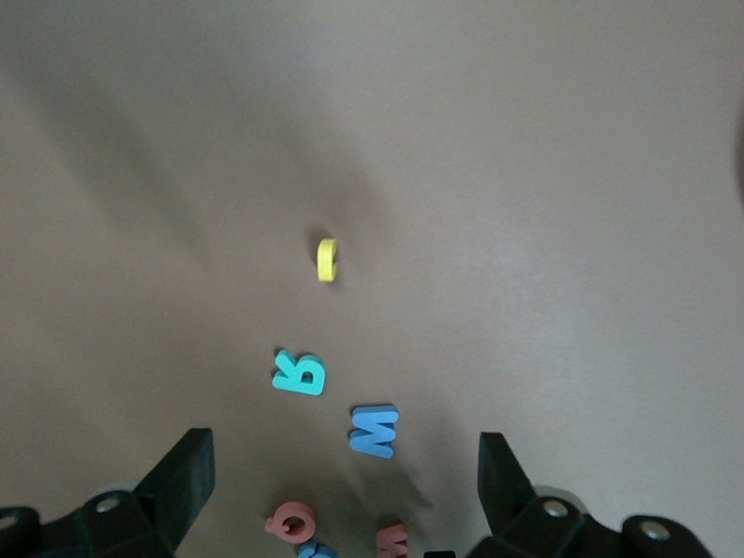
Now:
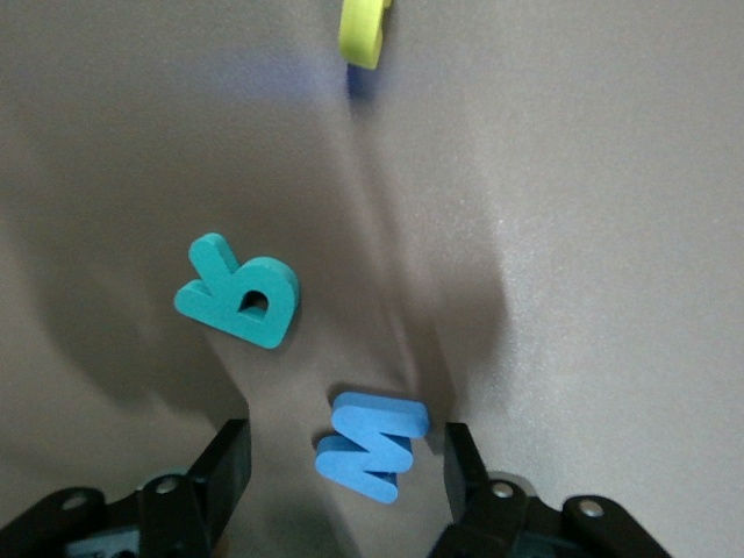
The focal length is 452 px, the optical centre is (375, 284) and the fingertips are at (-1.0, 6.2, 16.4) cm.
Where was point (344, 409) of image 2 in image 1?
[357, 415]
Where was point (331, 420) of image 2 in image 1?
[352, 421]
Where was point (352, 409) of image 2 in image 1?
[361, 414]
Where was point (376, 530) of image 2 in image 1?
[388, 474]
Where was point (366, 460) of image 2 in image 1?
[373, 438]
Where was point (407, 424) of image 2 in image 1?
[390, 416]
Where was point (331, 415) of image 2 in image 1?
[352, 419]
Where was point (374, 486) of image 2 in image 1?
[380, 450]
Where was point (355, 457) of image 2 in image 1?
[368, 437]
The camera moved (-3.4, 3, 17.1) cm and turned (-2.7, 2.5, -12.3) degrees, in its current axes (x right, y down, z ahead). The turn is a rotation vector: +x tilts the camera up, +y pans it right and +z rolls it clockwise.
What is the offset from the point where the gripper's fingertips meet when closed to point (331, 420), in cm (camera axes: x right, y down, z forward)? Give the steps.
In image 1: (352, 421)
Lens distortion: small
With the camera's turn undone = (352, 421) rotated by (2.7, -2.5, 12.3) degrees = (307, 389)
Shift in y = 389 - 420 = -31 px
Pixels from centre = 389 - 284 = 105 px
Depth = (focal length · move down - pixels from centre · move ahead) / shift = (452 · 3 - 105 · 17.1) / (-31) = (1356 - 1795.5) / (-31) = -439.5 / (-31) = 14.2 cm
Right of the camera = (x - centre x) · depth / focal length = (331 - 375) · 14.2 / 452 = -1.4 cm
Down from the camera = (y - centre y) · depth / focal length = (420 - 284) · 14.2 / 452 = 4.3 cm
From the fingertips = (right, down, depth) - fingertips = (-1.4, 4.3, 14.2) - (-1.0, 6.2, 16.4) = (-0.4, -1.9, -2.2) cm
Would closing now pinch that exact spot? no
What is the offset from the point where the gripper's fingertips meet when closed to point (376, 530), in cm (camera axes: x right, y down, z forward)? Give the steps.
In image 1: (388, 474)
Lens distortion: small
With the camera's turn undone = (388, 474) rotated by (2.7, -2.5, 12.3) degrees = (331, 446)
Shift in y = 446 - 530 = -84 px
Pixels from centre = 446 - 284 = 162 px
Depth = (focal length · move down - pixels from centre · move ahead) / shift = (452 · 3 - 162 · 17.1) / (-84) = (1356 - 2770.2) / (-84) = -1414.2 / (-84) = 16.8 cm
Right of the camera ≈ 0.0 cm
Down from the camera ≈ 9.3 cm
From the fingertips = (right, down, depth) - fingertips = (0.0, 9.3, 16.8) - (-1.0, 6.2, 16.4) = (1.0, 3.1, 0.4) cm
Would closing now pinch that exact spot? no
